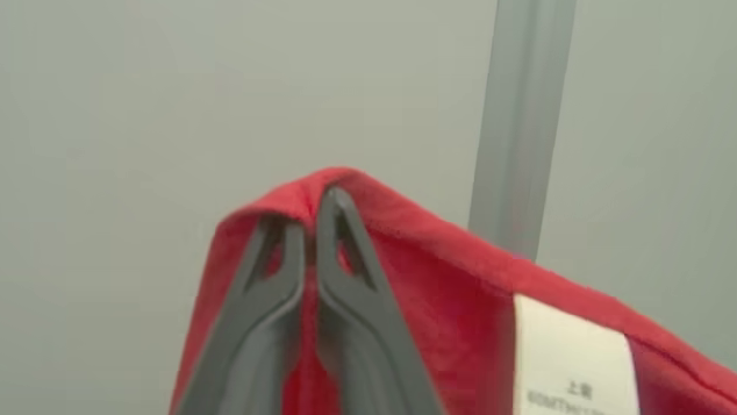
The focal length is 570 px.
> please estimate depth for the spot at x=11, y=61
I'd estimate 34.0 centimeters.
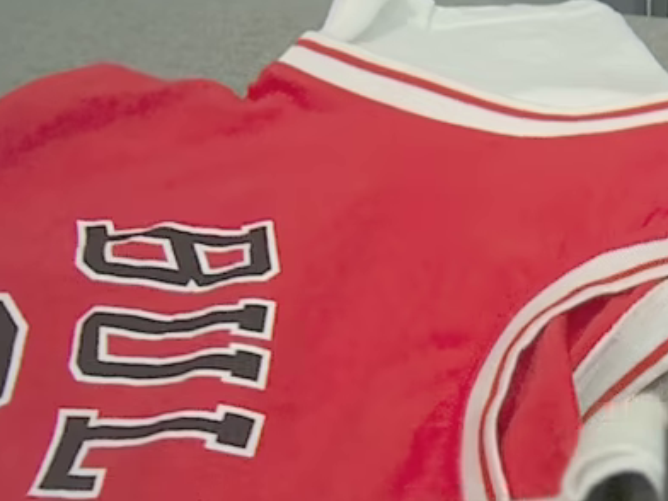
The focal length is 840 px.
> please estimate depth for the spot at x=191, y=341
I'd estimate 26.6 centimeters.
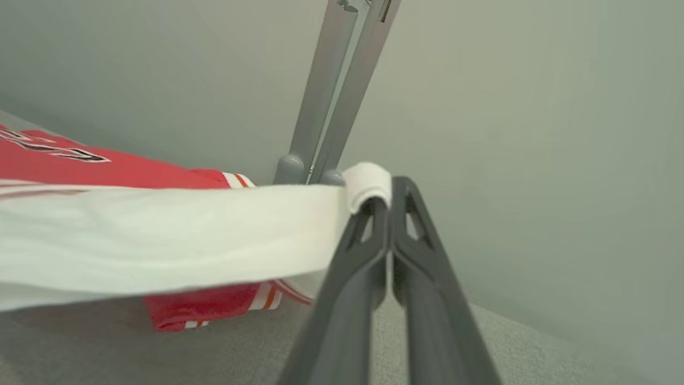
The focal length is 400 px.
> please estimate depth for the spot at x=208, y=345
I'd estimate 23.8 centimeters.
